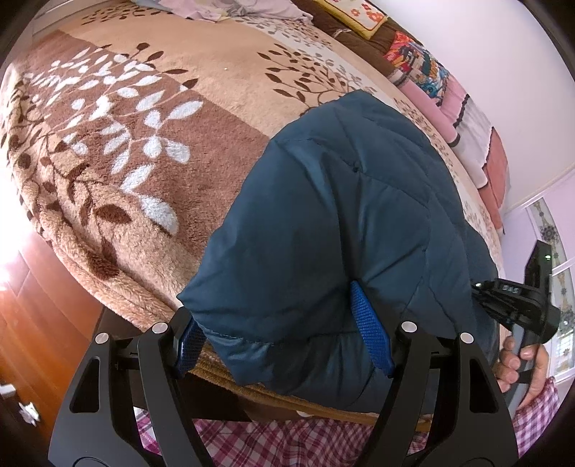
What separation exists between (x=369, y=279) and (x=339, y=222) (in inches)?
1.55

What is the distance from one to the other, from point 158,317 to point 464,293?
0.227 m

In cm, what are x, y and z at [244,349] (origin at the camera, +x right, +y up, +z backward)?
(-1.6, -4.9, -8.0)

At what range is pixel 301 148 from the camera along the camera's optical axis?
0.115m

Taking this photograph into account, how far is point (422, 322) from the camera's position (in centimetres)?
11.8

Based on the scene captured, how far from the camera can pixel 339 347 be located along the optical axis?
0.345 feet

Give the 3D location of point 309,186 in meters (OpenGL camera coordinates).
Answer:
(0.013, 0.021, -0.107)

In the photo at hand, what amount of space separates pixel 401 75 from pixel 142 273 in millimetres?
1107

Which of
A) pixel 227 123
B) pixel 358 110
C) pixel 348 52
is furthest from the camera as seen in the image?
pixel 348 52

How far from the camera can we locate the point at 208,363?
0.119 m

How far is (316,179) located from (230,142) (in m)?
0.112

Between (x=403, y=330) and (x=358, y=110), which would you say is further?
(x=358, y=110)

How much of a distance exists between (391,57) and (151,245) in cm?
115.7

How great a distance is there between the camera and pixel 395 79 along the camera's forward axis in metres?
0.703

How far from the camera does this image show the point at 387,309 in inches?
3.27

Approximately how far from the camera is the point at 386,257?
0.405ft

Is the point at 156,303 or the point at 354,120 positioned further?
the point at 354,120

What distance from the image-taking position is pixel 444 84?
72.8cm

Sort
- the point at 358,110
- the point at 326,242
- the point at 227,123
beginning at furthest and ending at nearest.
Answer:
the point at 227,123, the point at 358,110, the point at 326,242

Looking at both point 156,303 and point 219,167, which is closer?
point 156,303

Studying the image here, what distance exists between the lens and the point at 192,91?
185 mm

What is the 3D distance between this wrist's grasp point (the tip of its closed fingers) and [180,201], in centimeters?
9.5

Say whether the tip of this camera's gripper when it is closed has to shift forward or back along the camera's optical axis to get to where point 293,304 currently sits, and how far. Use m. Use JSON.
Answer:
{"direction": "back", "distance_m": 0.040}

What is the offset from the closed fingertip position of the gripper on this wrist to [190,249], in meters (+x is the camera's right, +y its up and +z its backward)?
(-0.063, 0.022, -0.008)

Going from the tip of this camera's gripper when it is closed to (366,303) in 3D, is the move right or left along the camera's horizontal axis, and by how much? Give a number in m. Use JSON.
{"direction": "right", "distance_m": 0.038}

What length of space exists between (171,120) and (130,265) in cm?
13.1

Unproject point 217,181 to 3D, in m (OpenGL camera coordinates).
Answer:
(-0.053, 0.039, -0.167)
